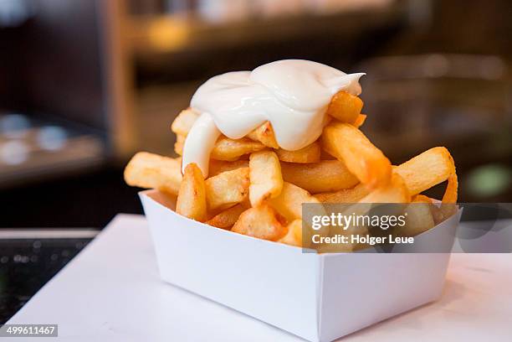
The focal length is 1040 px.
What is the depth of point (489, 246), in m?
0.53
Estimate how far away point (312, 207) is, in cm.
44.8
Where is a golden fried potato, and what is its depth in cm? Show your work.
Position in the image: (319, 176)
Opposite edges: (281, 171), (358, 180)
Span in pixels = sqrt((358 - 281)^2 + (180 - 171)^2) = 78 px
Physical span ≈ 3.5 cm
Distance = focal length * physical span / span in pixels = 1040 * 3.5 / 78 = 46.7 cm
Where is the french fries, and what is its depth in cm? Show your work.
Position in the image: (293, 177)
Opposite edges: (125, 177), (456, 182)
Span in pixels = sqrt((456 - 125)^2 + (182 - 177)^2) = 331 px
Physical span ≈ 14.8 cm
Distance = focal length * physical span / span in pixels = 1040 * 14.8 / 331 = 46.5 cm
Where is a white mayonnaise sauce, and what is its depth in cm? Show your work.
Position in the image: (263, 103)
Opposite edges: (188, 133), (362, 75)
Span in pixels = sqrt((362 - 188)^2 + (133 - 75)^2) = 183 px
Physical span ≈ 8.2 cm
Distance = focal length * physical span / span in pixels = 1040 * 8.2 / 183 = 46.6 cm
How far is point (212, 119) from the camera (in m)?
0.48
